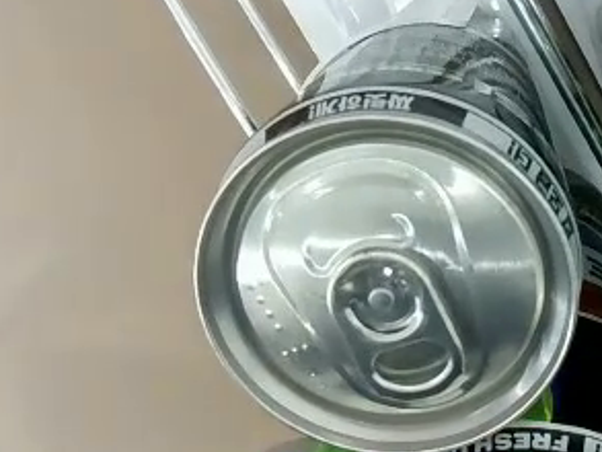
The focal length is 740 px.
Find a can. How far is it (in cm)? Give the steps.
Location: (387, 274)
Edge pixels: (199, 301), (566, 195)
Apparent size = √((566 − 199)² + (301 − 195)²) = 382 px
Actual size ≈ 5.3 cm
Distance = focal length × actual size / apparent size = 740 × 5.3 / 382 = 10.3 cm
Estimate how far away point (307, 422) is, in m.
0.103
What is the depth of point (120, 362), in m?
0.290
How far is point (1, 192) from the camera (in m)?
0.271
